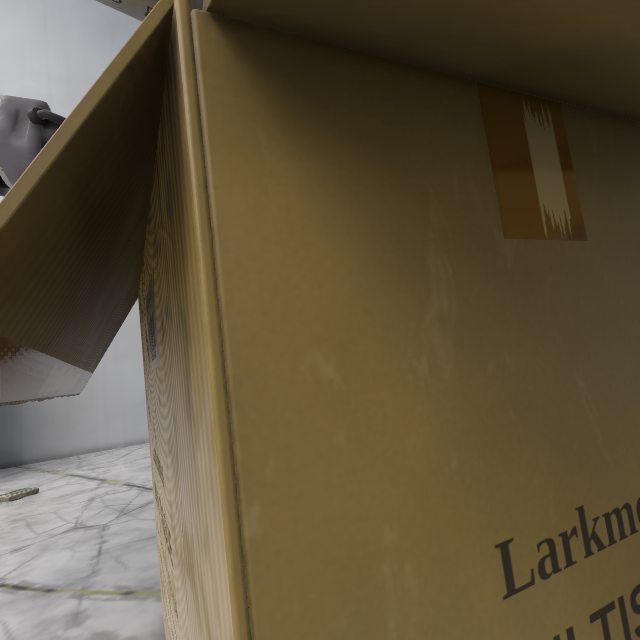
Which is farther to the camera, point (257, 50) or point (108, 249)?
point (108, 249)

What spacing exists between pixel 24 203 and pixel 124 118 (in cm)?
4.5

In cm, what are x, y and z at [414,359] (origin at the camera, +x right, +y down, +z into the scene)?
(2.8, 1.2, 12.2)

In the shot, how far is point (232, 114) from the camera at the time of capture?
0.109 m

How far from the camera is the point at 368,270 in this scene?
120 mm

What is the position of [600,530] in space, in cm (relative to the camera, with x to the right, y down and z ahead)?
(9.9, 7.4, 14.5)

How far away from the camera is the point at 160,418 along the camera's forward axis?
10.26 inches

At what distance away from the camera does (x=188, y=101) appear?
0.105m

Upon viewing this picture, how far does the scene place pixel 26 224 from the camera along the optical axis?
3.74 inches

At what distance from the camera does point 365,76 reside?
0.428ft

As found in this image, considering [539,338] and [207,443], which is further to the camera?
[539,338]

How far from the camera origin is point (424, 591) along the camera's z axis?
112 millimetres

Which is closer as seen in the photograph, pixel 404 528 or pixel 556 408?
pixel 404 528

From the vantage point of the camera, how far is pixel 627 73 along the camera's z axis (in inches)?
5.45

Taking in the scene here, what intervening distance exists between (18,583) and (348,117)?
74.2cm

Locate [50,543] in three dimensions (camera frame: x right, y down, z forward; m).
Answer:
(-0.461, 0.382, 0.703)

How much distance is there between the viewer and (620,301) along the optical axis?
0.560 feet

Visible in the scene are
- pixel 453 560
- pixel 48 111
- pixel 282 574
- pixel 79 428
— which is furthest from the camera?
pixel 79 428

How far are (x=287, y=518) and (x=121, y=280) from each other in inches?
9.08

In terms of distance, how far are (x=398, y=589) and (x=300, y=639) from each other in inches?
1.12

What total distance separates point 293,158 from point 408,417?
8.0cm

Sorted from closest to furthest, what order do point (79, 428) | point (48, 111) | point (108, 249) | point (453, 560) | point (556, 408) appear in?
point (453, 560)
point (556, 408)
point (108, 249)
point (48, 111)
point (79, 428)

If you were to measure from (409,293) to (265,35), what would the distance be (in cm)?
8.5
